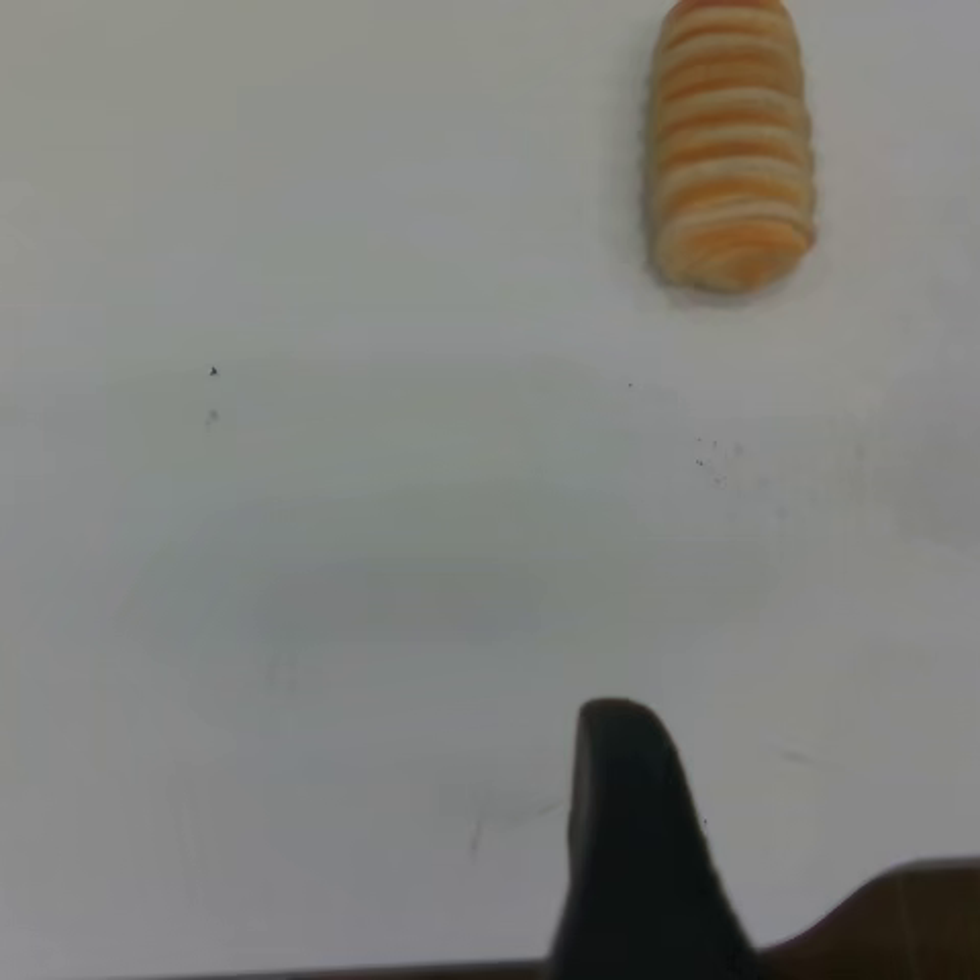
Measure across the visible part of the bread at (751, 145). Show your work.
Physical span ≈ 6.2 cm
Opposite edges: (648, 145), (809, 145)
Span in pixels = 809 − 648 = 161 px
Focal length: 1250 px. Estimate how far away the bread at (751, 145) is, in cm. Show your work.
Distance = focal length × physical span ÷ span in pixels = 1250 × 6.2 ÷ 161 = 48.1 cm
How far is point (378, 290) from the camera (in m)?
0.509
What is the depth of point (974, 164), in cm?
52.4
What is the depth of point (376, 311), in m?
0.504
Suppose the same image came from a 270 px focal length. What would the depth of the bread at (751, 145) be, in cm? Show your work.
Distance = focal length × physical span ÷ span in pixels = 270 × 6.2 ÷ 161 = 10.4 cm
